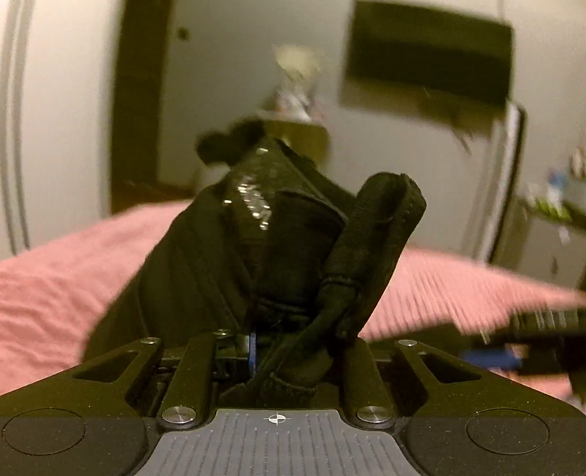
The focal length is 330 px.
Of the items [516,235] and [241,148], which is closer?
[516,235]

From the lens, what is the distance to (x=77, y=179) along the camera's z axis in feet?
3.973

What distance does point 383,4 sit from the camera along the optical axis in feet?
5.066

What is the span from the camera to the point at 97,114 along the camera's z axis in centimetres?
121.1

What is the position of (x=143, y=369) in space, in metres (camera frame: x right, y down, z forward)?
(-0.037, 0.033, 0.073)

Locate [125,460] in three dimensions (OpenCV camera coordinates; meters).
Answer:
(-0.029, 0.039, 0.043)

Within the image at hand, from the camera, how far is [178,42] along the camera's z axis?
2.215 m

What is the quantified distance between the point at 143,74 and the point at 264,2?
120.6cm

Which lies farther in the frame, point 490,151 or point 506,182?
point 490,151

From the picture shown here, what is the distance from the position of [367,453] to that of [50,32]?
58.14 inches

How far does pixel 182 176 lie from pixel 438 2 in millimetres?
2245

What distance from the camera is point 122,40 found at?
2.341 m

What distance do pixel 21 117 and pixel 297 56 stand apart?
1.450 meters

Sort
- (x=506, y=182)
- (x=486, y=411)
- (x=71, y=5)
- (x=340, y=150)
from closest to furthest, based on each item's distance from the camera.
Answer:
(x=486, y=411) < (x=71, y=5) < (x=506, y=182) < (x=340, y=150)

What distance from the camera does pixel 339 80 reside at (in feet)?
6.167

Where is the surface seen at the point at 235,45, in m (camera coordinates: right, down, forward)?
(-0.389, -1.363, 2.043)

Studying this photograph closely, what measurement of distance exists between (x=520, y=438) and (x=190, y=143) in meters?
2.627

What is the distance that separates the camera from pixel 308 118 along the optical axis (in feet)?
5.591

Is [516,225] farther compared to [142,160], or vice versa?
[142,160]

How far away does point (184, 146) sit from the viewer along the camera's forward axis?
8.034ft

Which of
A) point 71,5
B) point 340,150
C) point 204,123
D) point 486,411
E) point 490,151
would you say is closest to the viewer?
point 486,411

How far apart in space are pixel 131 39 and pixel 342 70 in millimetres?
1951

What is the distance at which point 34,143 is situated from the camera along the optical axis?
37.69 inches
